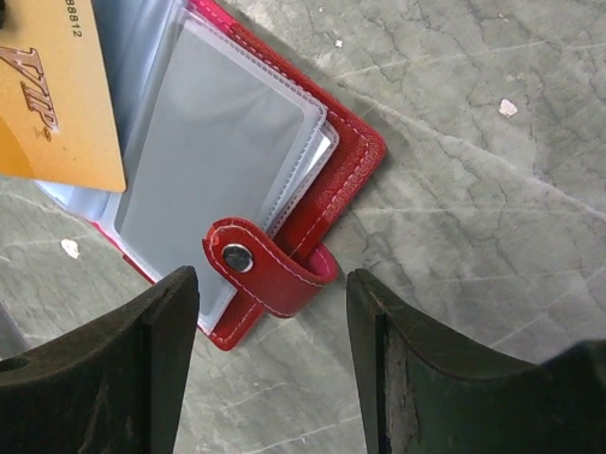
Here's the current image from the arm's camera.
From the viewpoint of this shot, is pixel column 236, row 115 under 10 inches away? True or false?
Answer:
true
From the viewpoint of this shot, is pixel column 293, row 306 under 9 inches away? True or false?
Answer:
true
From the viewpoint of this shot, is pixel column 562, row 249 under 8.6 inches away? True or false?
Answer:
true
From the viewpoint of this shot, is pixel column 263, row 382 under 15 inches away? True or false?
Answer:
true
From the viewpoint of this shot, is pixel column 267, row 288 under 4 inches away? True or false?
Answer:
false
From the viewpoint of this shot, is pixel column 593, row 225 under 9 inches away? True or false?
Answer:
true
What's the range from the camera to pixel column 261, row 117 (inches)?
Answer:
5.4
